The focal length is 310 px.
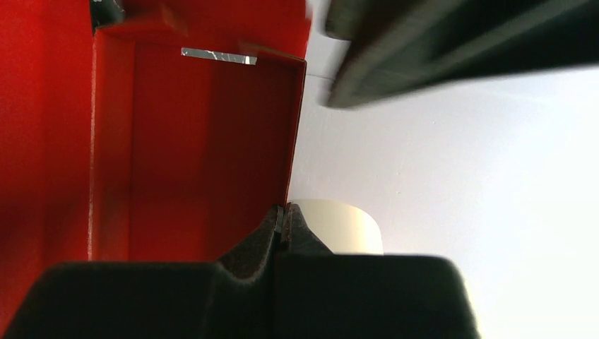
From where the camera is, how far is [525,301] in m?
0.63

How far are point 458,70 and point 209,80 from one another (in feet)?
0.35

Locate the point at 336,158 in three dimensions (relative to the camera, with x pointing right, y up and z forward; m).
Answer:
(0.076, 0.029, 0.636)

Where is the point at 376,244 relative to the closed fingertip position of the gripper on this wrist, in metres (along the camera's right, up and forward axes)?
(0.133, -0.100, 0.351)

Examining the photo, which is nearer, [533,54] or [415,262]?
[415,262]

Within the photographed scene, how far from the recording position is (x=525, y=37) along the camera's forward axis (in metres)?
0.07

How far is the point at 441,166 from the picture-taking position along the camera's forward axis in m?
0.62

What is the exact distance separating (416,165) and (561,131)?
11.70 inches

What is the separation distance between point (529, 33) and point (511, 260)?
710 millimetres

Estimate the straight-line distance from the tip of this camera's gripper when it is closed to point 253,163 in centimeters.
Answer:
2.7

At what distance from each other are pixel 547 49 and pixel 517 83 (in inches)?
26.42

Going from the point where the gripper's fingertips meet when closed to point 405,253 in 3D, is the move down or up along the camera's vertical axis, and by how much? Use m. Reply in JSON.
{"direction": "down", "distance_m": 0.150}

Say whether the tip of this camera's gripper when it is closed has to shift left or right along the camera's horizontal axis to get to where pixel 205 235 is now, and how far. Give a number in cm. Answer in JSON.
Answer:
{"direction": "left", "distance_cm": 4.0}

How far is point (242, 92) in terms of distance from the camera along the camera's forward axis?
0.475ft

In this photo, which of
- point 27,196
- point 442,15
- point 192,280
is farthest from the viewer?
point 27,196

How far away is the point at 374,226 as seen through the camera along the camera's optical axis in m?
0.55

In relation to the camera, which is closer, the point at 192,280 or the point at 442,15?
the point at 192,280

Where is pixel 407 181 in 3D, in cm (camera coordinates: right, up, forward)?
(22.0, -1.9, 63.0)

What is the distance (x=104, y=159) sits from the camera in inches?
5.37

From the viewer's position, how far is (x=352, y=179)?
2.087 feet

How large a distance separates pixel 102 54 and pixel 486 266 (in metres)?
0.73

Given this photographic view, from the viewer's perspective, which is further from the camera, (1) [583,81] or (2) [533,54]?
(1) [583,81]

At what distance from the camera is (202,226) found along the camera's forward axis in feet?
0.51

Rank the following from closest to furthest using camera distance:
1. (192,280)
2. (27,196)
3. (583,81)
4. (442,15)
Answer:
(192,280) < (442,15) < (27,196) < (583,81)

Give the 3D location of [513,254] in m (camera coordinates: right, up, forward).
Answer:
(0.441, -0.170, 0.628)

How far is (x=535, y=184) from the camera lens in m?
0.62

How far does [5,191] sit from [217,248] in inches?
3.39
